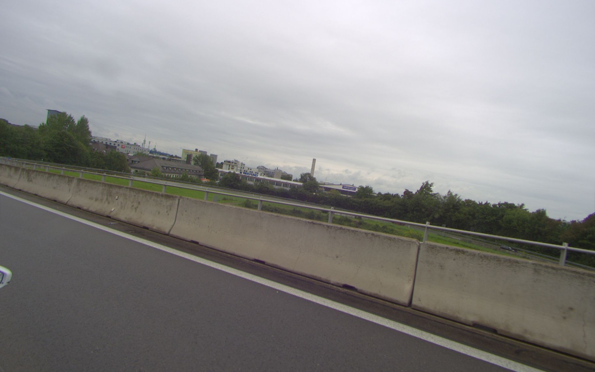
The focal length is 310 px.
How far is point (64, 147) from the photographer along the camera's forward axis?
76769 millimetres

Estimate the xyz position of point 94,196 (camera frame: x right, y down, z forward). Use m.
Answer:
(-6.94, 0.07, 10.38)

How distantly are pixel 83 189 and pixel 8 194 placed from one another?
483 cm

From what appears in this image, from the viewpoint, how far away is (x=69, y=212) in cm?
977

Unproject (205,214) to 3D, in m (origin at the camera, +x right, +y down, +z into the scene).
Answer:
(-2.28, 0.48, 7.49)

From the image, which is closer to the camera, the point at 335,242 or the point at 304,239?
the point at 335,242

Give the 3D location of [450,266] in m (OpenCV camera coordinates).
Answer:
(2.32, 1.07, 4.68)

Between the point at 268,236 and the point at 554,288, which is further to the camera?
the point at 268,236

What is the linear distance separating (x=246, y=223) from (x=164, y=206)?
9.64ft

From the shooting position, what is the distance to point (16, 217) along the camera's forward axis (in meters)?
7.81

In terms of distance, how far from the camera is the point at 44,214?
899cm

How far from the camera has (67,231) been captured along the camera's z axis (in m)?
6.95

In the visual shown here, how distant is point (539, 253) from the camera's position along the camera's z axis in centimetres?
7411

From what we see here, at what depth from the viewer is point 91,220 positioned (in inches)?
355

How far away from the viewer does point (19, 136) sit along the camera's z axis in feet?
219

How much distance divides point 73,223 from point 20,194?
8071mm

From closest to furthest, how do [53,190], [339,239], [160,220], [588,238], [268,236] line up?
[339,239] < [268,236] < [160,220] < [53,190] < [588,238]

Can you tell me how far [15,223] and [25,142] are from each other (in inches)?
3263

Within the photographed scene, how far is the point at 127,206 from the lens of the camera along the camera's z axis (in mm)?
9244

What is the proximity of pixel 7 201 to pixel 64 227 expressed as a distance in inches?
211

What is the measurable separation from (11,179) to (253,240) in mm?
15878

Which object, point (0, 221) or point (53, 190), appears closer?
point (0, 221)

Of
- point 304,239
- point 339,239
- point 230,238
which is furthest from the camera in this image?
point 230,238
